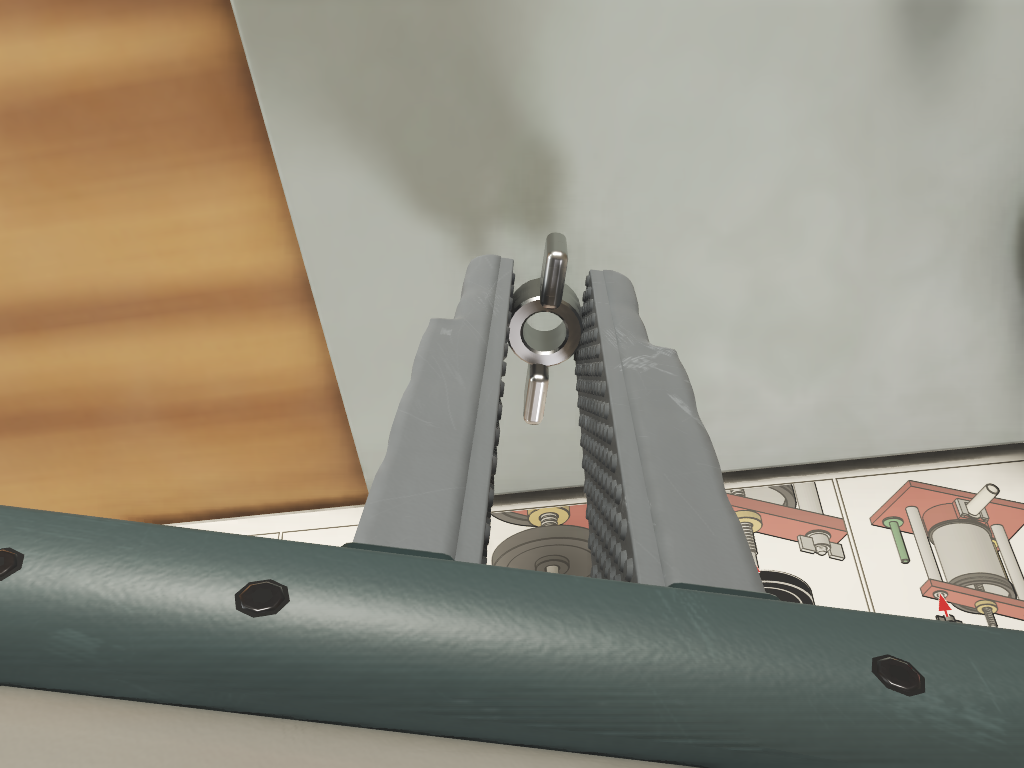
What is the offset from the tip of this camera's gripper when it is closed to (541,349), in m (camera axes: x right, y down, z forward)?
(-0.001, 0.011, -0.008)

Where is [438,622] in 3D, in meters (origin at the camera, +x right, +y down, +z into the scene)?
(-0.007, 0.022, 0.072)

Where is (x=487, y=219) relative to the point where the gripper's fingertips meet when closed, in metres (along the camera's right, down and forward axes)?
(-0.016, -0.029, 0.033)

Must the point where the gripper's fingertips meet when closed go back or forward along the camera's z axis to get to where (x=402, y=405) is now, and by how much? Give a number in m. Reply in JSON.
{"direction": "back", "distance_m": 0.080}

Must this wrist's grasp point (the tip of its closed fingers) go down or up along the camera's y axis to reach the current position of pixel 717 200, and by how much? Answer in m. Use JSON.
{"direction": "up", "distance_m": 0.034}

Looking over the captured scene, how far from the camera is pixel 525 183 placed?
0.769 feet

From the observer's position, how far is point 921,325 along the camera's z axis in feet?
0.820

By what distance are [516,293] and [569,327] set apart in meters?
0.018

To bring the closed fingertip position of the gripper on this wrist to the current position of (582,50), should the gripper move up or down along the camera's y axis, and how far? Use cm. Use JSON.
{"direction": "up", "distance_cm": 7.1}

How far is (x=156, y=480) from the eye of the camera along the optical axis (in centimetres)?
30.4

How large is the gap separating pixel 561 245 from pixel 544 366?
0.032 m

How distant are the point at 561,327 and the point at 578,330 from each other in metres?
0.012

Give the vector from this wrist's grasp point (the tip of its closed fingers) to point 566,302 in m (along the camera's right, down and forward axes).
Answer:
(0.005, 0.000, -0.015)

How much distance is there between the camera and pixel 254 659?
6.6 cm

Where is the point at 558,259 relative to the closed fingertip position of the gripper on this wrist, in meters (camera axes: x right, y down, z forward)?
(0.002, -0.008, -0.028)

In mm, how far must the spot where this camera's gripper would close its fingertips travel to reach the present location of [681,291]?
61

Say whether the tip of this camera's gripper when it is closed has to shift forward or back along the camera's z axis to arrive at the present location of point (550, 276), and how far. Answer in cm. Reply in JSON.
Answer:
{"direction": "back", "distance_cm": 2.6}

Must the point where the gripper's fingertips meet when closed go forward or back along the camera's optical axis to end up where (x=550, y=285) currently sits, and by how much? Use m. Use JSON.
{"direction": "back", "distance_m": 0.025}

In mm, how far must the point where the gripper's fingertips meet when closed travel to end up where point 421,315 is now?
61

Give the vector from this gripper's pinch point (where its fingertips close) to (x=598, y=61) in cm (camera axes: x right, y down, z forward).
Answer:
(1.5, -6.8, 1.1)
